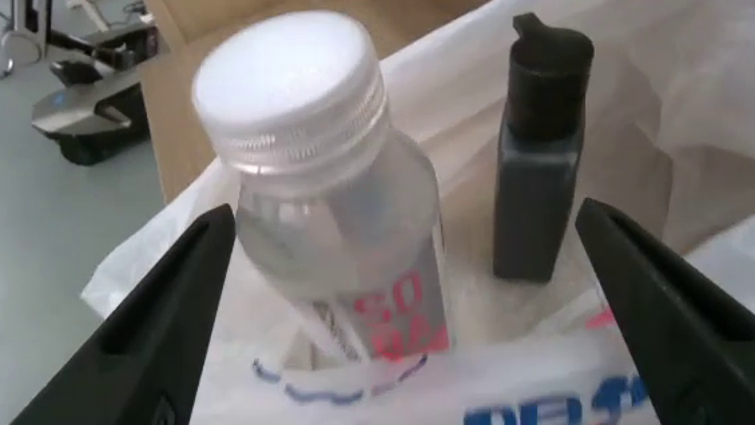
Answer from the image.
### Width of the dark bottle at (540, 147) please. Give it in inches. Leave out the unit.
1.3

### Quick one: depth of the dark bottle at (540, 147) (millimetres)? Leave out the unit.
189

